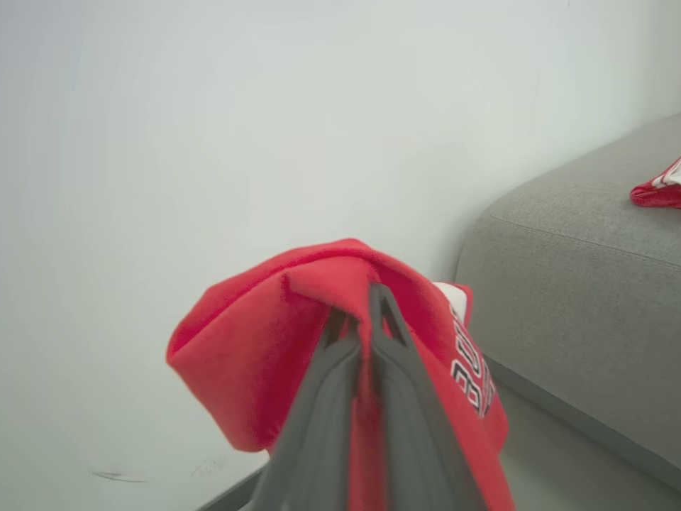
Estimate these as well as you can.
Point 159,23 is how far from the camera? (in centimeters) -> 27.3 cm.
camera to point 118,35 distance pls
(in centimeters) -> 26.3 cm.
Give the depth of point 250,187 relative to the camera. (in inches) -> 14.0 in.
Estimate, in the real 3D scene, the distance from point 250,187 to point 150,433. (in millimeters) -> 288 mm.
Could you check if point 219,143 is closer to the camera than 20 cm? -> No.
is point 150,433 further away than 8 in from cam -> Yes.
